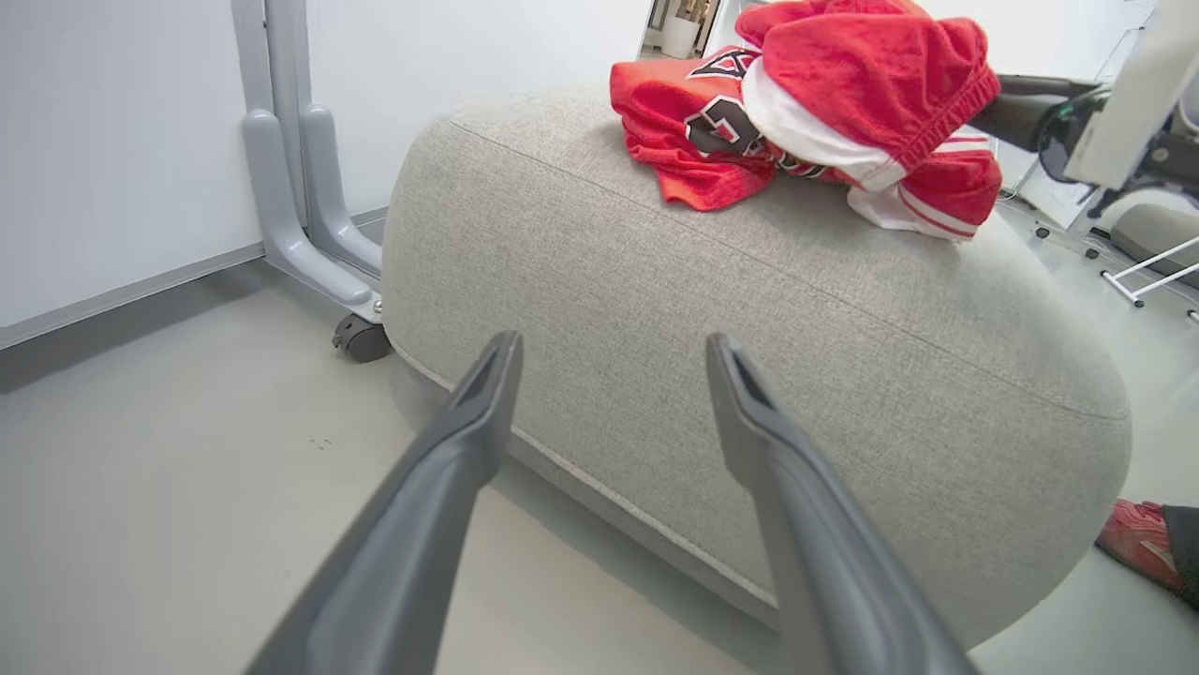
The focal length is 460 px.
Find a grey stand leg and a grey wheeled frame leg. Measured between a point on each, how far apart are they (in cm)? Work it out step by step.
Grey stand leg: pixel (293, 254), depth ≈ 55.2 cm
Grey wheeled frame leg: pixel (334, 232), depth ≈ 60.2 cm
Gap in the image plane ≈ 4.2 cm
Depth gap = 60.2 - 55.2 = 5.0 cm
Straight-line distance = √(gap in the image plane² + depth gap²) = √(4.2² + 5.0²) = 6.5 cm
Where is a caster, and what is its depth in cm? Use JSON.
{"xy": [360, 338], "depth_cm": 52.8}
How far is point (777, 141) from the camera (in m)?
0.245
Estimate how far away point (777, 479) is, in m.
0.073
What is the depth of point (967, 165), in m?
0.264
